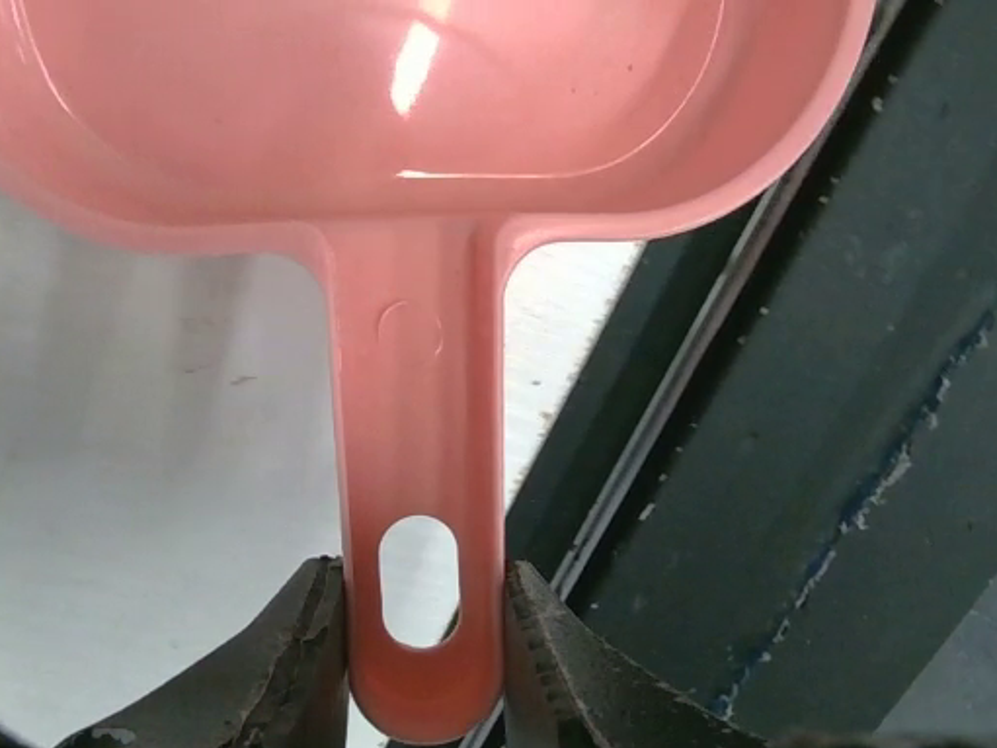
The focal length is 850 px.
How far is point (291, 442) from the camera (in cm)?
18.4
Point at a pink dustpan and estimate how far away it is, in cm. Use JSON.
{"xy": [383, 137], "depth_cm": 13.1}
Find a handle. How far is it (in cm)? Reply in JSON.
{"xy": [412, 274], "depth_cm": 11.7}
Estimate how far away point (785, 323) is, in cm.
20.3
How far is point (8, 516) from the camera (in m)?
0.177
